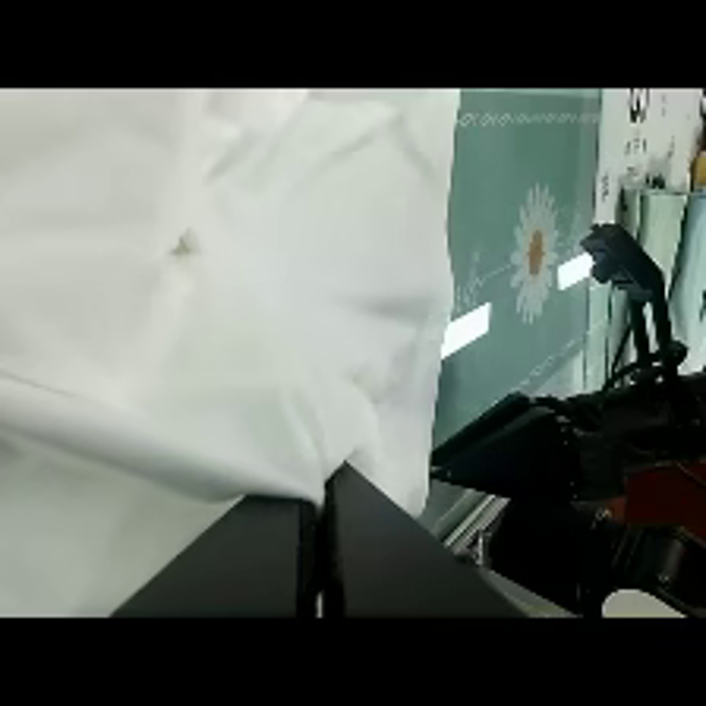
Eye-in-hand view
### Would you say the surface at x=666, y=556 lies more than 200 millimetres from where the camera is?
yep

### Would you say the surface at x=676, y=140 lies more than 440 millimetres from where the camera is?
yep

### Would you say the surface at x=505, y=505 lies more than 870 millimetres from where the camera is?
nope

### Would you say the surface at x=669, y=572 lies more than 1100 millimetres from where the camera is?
nope

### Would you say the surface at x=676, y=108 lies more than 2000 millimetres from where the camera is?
nope

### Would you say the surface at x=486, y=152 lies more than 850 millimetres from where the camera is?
nope

